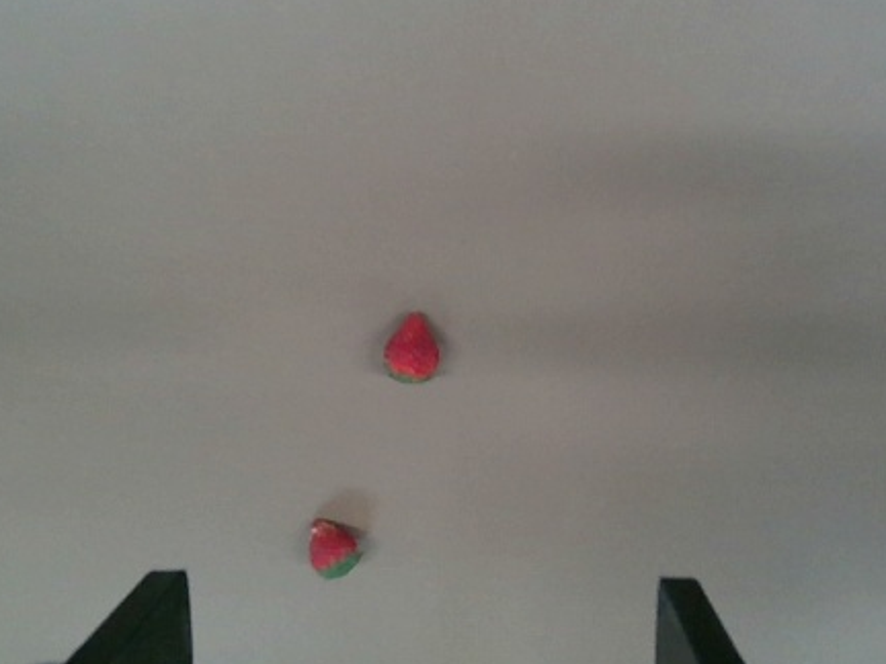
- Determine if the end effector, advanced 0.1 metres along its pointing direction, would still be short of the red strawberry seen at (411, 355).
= yes
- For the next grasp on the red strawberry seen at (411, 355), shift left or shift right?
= left
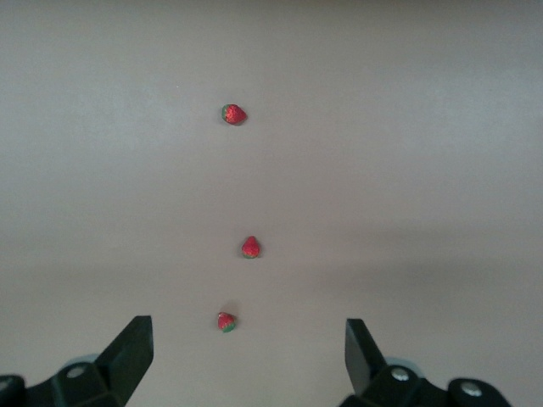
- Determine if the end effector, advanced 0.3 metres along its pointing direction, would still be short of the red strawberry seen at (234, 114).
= yes
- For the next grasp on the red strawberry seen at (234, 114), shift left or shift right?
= left
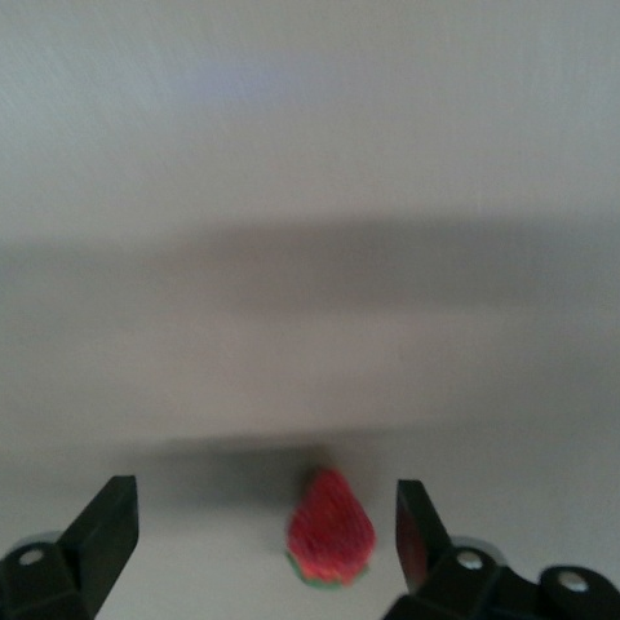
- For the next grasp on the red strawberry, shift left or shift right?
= right
